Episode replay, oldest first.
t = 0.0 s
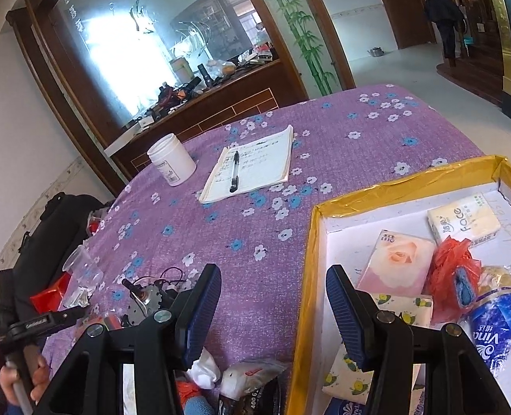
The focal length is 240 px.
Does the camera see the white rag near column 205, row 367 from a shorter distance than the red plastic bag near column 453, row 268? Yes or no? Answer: No
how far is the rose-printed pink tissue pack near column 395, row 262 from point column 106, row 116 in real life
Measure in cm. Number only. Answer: 180.6
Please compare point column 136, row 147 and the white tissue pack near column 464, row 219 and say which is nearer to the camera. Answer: white tissue pack near column 464, row 219
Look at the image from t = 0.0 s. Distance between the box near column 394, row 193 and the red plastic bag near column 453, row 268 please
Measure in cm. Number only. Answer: 11.3
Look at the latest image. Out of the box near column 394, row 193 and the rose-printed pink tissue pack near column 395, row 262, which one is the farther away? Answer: box
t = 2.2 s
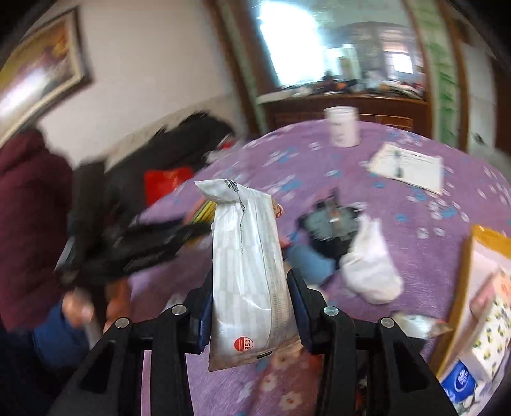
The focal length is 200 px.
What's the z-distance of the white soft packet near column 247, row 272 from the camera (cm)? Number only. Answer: 9.6
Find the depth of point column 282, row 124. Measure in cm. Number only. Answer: 138.1
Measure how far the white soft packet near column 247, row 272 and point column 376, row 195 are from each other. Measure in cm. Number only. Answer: 29.9
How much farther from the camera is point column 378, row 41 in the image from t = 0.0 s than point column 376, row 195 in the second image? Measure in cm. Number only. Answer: 286.5
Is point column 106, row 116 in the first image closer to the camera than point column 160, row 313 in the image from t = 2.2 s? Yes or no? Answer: No
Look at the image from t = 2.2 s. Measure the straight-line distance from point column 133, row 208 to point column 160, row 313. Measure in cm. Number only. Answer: 112.1
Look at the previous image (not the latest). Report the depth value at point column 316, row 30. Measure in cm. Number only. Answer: 96.1
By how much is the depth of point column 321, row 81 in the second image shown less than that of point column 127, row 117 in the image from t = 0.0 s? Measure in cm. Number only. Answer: 47.2
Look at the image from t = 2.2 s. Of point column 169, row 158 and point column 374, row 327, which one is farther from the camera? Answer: point column 169, row 158
